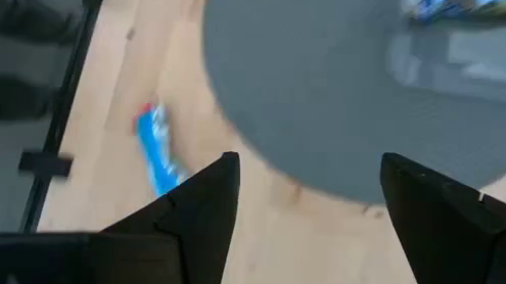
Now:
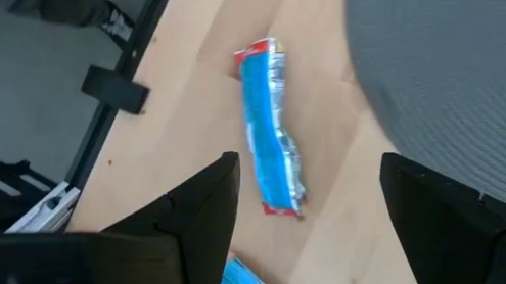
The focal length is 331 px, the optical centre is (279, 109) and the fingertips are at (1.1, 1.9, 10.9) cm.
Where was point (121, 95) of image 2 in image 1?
[50, 170]
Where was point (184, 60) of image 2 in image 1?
[95, 130]
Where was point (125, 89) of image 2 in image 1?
[53, 164]
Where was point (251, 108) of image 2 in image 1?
[147, 155]
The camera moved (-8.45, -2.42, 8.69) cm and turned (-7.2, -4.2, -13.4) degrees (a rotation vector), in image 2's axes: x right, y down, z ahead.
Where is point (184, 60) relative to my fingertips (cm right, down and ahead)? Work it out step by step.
In image 1: (95, 130)
Lens distortion: small
Corrected for the turn = (95, 130) rotated by (7.2, 4.2, 13.4) degrees = (129, 49)
Disparity in x = 129 - 184 = -55 px
Pixels from centre = 129 - 279 = -150 px
Depth = (focal length * move right - pixels from centre * move ahead) / disparity = (331 * (-8.45) - (-150) * 8.69) / (-55) = (-2796.95 - (-1303.5)) / (-55) = -1493.45 / (-55) = 27.2 cm
Right of the camera = (x - centre x) * depth / focal length = (184 - 279) * 27.2 / 331 = -7.8 cm
Down from the camera = (y - centre y) * depth / focal length = (60 - 109) * 27.2 / 331 = -4.0 cm
From the fingertips = (right, down, depth) - fingertips = (-7.8, -4.0, 27.2) - (1.1, 1.9, 10.9) = (-8.9, -5.9, 16.3) cm
If I closed now, would that point be between the fingertips? no
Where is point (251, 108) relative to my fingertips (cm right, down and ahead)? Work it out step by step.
In image 1: (147, 155)
Lens distortion: small
Corrected for the turn = (147, 155) rotated by (7.2, 4.2, 13.4) degrees = (173, 85)
Disparity in x = 173 - 251 = -78 px
Pixels from centre = 173 - 279 = -106 px
Depth = (focal length * move right - pixels from centre * move ahead) / disparity = (331 * (-8.45) - (-106) * 8.69) / (-78) = (-2796.95 - (-921.14)) / (-78) = -1875.81 / (-78) = 24.0 cm
Right of the camera = (x - centre x) * depth / focal length = (251 - 279) * 24.0 / 331 = -2.0 cm
Down from the camera = (y - centre y) * depth / focal length = (108 - 109) * 24.0 / 331 = -0.1 cm
From the fingertips = (right, down, depth) - fingertips = (-2.0, -0.1, 24.0) - (1.1, 1.9, 10.9) = (-3.1, -2.0, 13.1) cm
If I closed now, would that point be between the fingertips? no
